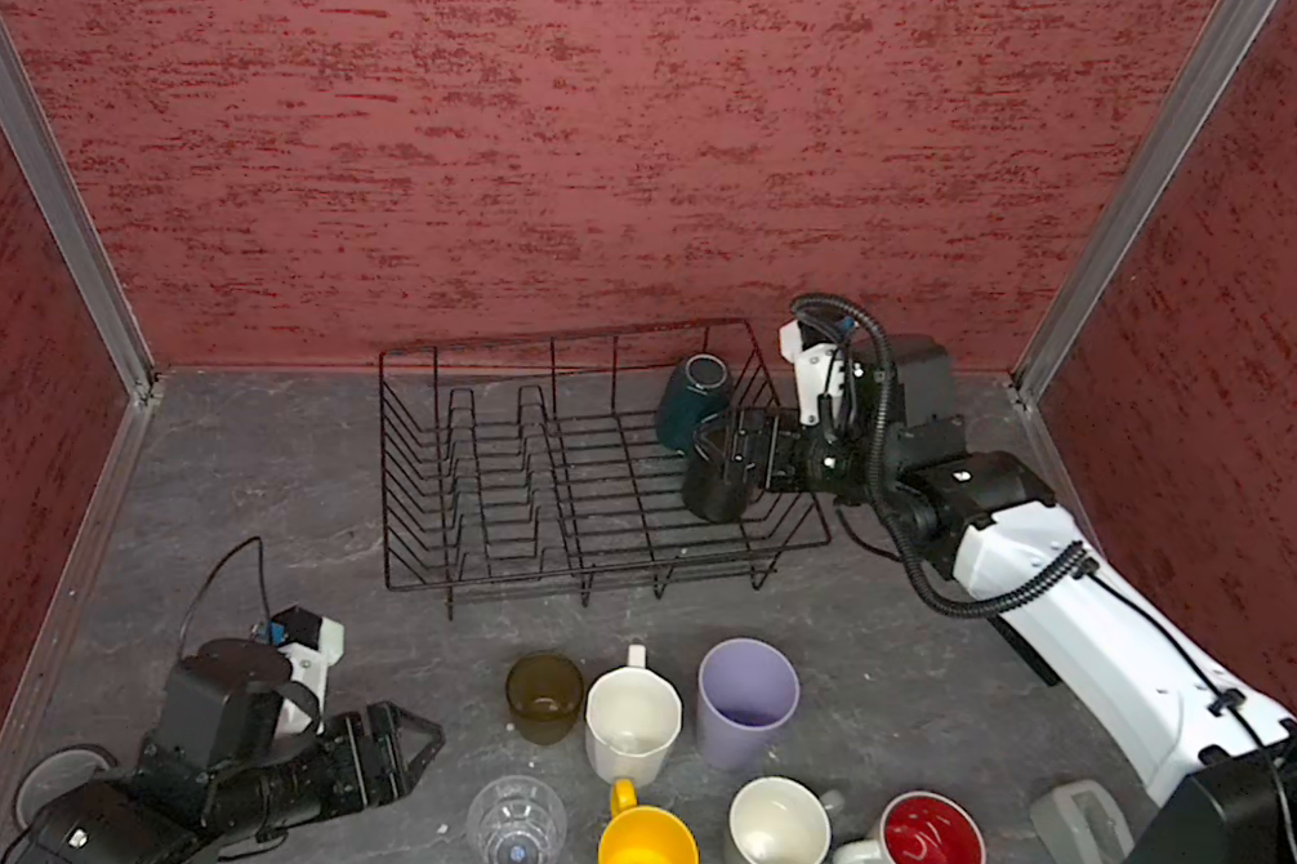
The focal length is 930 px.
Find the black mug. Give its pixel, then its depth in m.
(725, 497), 1.057 m
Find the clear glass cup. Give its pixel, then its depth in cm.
(517, 824), 85.7 cm
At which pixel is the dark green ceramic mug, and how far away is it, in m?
(703, 387), 1.050 m
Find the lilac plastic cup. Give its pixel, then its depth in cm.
(747, 687), 85.1 cm
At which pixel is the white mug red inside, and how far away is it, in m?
(931, 847), 0.838 m
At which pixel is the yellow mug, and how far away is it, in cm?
(647, 859), 83.3 cm
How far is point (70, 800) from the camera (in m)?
0.50
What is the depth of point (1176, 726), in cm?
46.7
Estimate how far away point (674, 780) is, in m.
0.90
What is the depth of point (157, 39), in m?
0.93
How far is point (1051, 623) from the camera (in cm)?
54.0
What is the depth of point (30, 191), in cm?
102.2
